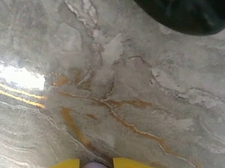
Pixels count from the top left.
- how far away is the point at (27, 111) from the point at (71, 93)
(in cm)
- 1.8 centimetres
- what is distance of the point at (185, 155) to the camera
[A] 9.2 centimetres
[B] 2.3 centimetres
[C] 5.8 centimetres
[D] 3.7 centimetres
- [A] 9.2 centimetres
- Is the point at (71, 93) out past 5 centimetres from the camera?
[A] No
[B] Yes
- [B] Yes
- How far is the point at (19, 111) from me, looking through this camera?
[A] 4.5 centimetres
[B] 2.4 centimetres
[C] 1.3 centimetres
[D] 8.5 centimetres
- [D] 8.5 centimetres
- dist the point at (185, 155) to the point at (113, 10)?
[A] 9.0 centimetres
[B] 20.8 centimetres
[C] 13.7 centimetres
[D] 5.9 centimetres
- [D] 5.9 centimetres
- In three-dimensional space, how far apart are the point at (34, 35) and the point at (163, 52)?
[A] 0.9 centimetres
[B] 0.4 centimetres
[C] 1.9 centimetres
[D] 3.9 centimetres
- [D] 3.9 centimetres
